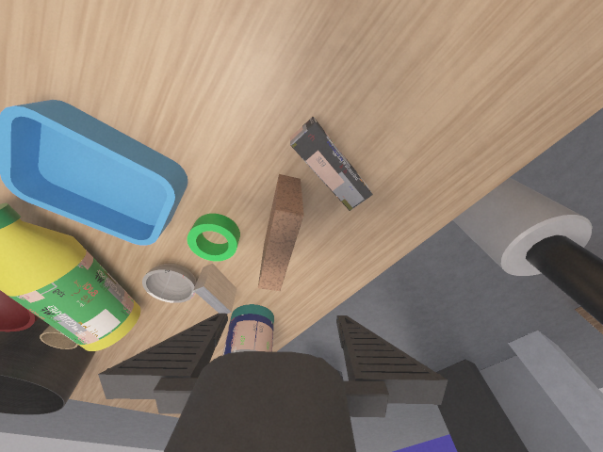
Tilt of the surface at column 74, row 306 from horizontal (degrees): 42
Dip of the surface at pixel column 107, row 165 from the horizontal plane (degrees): 0
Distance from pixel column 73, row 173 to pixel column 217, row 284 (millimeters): 166
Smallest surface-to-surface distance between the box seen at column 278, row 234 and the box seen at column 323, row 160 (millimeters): 18
